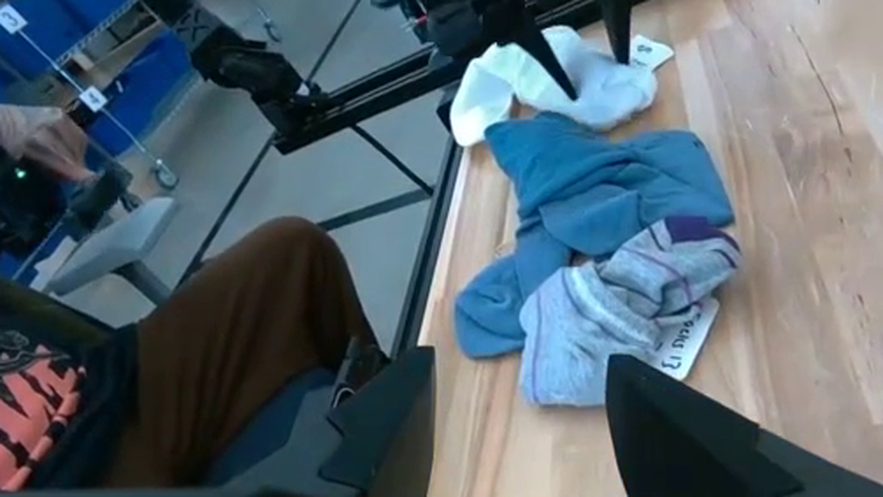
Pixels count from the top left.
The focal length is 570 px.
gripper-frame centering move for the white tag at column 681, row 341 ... Right 9.0 cm, then down 6.8 cm.
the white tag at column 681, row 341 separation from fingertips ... 18.5 cm.
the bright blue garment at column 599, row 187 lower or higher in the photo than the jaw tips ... Higher.
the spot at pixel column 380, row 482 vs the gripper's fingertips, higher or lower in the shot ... Lower.
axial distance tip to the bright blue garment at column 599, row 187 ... 25.3 cm.
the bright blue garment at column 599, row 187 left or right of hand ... Right.
